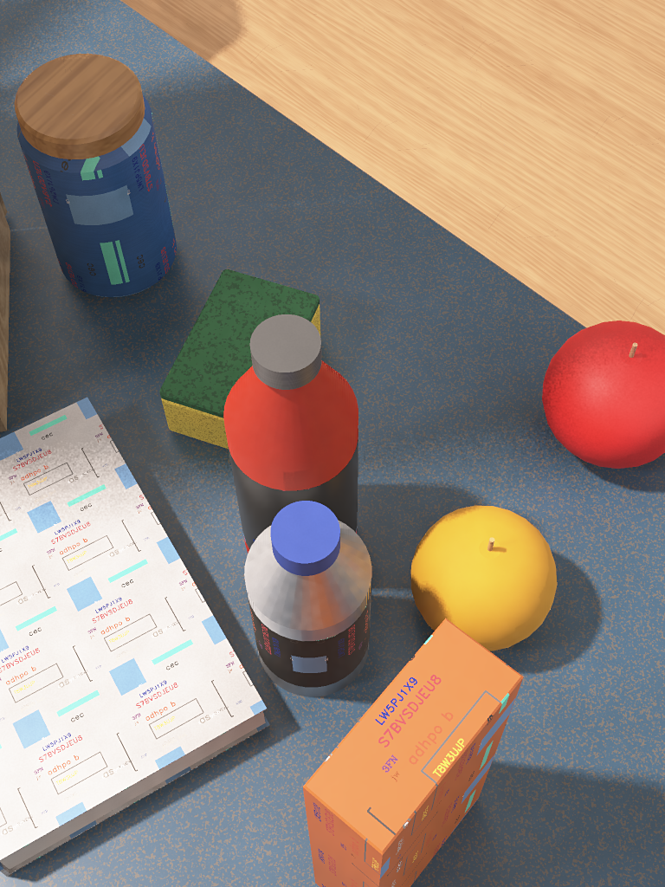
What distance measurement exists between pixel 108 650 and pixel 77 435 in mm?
129

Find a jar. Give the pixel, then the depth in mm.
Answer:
(97, 173), 644 mm

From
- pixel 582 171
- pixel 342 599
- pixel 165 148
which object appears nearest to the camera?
pixel 342 599

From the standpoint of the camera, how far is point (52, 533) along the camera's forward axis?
0.630 m

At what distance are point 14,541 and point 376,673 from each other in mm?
202

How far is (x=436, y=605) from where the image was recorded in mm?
583

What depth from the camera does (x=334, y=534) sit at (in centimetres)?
51.2

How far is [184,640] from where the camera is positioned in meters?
0.599

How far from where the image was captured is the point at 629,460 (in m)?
0.639

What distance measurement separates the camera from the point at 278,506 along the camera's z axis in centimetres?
56.4

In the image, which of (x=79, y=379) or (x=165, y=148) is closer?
(x=79, y=379)

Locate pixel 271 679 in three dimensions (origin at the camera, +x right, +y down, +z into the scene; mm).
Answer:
(-32, 122, 616)

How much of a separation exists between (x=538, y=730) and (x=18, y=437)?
1.049ft

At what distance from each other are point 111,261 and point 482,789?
1.198ft

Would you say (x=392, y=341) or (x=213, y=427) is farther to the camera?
(x=392, y=341)

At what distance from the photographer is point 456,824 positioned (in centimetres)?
56.9

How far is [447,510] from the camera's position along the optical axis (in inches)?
26.17

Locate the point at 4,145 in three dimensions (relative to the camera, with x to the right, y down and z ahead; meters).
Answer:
(-0.222, -0.202, 0.809)
